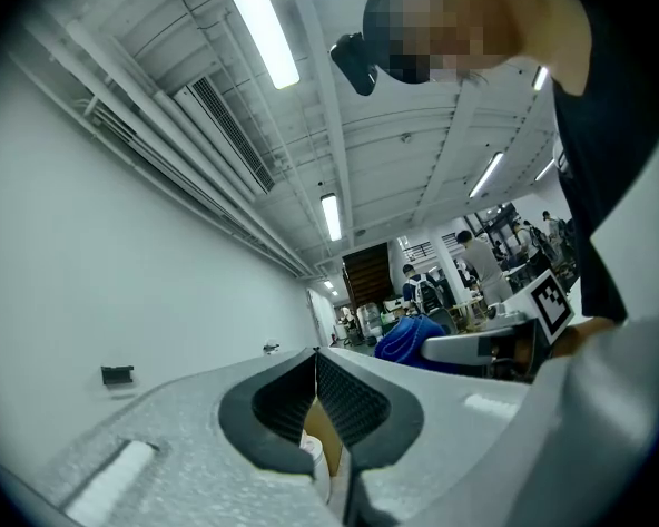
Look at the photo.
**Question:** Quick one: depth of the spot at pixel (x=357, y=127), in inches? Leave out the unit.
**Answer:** 61.5

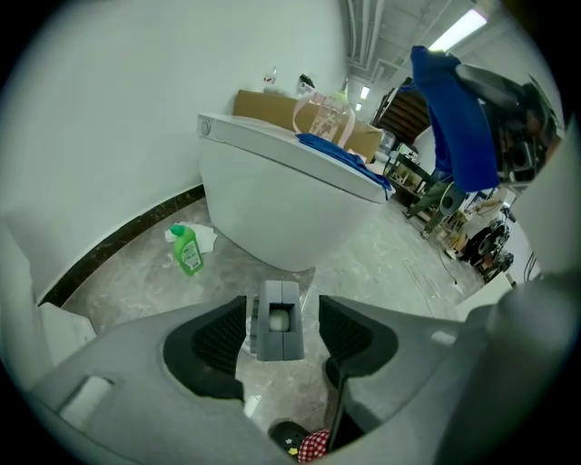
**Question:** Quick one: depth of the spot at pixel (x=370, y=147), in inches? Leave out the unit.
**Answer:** 20.6

